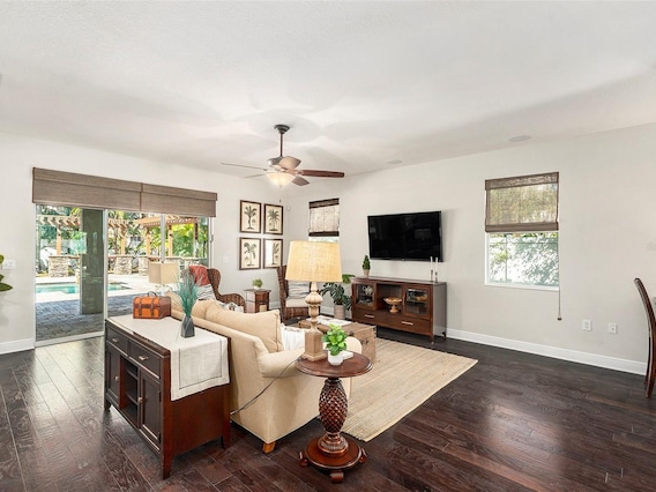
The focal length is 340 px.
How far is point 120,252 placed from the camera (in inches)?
208

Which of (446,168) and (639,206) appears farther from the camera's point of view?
(446,168)

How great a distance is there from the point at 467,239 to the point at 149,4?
15.4 feet

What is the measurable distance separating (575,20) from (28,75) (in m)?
4.06

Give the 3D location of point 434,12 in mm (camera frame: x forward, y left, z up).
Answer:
(2052, -640, 1406)

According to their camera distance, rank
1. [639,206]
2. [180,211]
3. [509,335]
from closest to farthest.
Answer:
[639,206]
[509,335]
[180,211]

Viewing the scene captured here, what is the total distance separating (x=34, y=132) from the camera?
4.13 metres

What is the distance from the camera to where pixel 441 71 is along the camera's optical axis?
8.92ft

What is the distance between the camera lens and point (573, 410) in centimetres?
301

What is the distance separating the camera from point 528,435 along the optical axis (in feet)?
8.47

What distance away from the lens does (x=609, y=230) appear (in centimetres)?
410

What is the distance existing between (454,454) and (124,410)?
2.43 m

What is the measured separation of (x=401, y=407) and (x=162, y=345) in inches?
81.8

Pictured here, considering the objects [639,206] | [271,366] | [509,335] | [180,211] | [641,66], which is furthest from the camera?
[180,211]

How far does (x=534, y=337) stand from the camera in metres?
4.61

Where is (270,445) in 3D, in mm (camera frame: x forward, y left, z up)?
(2307, 394, -1364)

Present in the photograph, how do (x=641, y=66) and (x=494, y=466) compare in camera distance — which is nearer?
(x=494, y=466)

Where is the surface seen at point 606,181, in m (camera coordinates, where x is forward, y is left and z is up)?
(4.13, -3.32, 0.77)

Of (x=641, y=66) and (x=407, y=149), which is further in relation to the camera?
(x=407, y=149)

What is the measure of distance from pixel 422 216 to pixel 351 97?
284cm

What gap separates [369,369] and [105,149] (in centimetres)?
499

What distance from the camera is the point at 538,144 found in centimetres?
458

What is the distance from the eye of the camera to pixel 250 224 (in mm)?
7031
